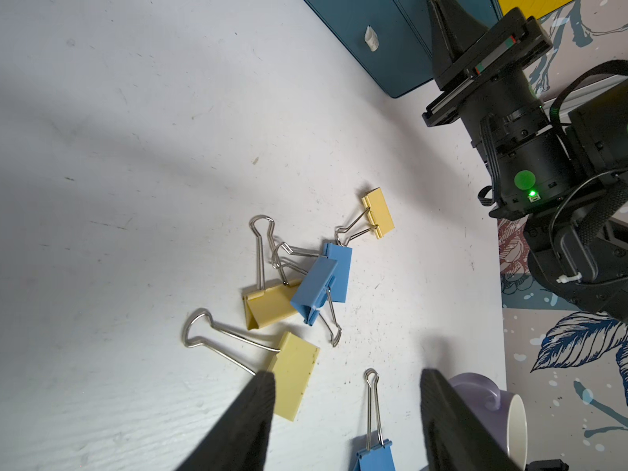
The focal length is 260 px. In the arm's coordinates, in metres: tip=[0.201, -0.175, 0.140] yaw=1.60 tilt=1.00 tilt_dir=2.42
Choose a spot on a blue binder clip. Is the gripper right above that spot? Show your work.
Blue binder clip: pixel (375, 455)
Going straight down, the gripper lands at: (210, 334)
Gap right in the picture: about 0.160 m
Gap up in the picture: about -0.125 m
Picture right, in the arm's axes = (cos(yaw), sin(yaw)) = (cos(1.60), sin(1.60)) = (-0.029, 1.000)
Picture up, in the arm's axes = (-sin(yaw), cos(yaw)) = (-1.000, -0.029)
Move = gap right * picture right + gap up * picture up = 0.160 * (-0.029, 1.000) + (-0.125) * (-1.000, -0.029) = (0.120, 0.164) m
New position = tip + move = (0.201, -0.175) + (0.120, 0.164) = (0.321, -0.011) m
Distance to move = sqrt(0.120^2 + 0.164^2) = 0.203 m
Lined up (within 0.02 m)? 0.203 >= 0.02, so no
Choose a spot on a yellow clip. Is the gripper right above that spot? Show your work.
Yellow clip: pixel (380, 219)
Going straight down, the gripper lands at: (210, 334)
Gap right in the picture: about 0.173 m
Gap up in the picture: about 0.102 m
Picture right, in the arm's axes = (cos(yaw), sin(yaw)) = (cos(1.60), sin(1.60)) = (-0.029, 1.000)
Picture up, in the arm's axes = (-sin(yaw), cos(yaw)) = (-1.000, -0.029)
Move = gap right * picture right + gap up * picture up = 0.173 * (-0.029, 1.000) + 0.102 * (-1.000, -0.029) = (-0.107, 0.170) m
New position = tip + move = (0.201, -0.175) + (-0.107, 0.170) = (0.094, -0.005) m
Distance to move = sqrt((-0.107)^2 + 0.170^2) = 0.201 m
Lined up (within 0.02 m)? 0.201 >= 0.02, so no
